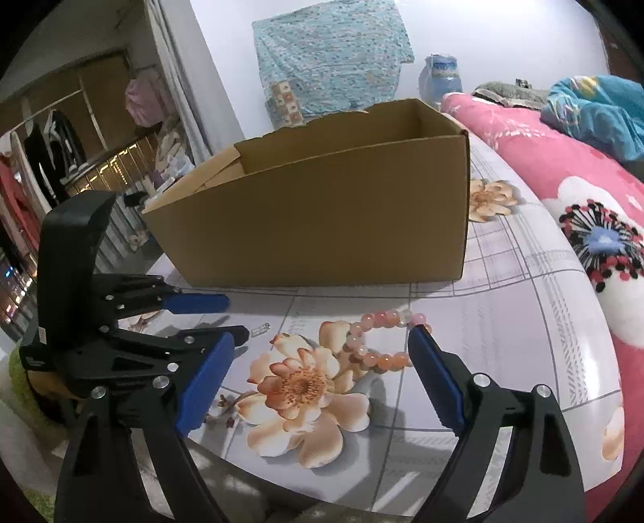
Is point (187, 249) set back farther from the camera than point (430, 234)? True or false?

true

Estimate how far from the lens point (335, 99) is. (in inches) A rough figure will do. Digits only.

70

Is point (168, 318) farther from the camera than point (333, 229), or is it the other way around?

point (168, 318)

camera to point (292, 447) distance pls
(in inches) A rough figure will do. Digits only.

5

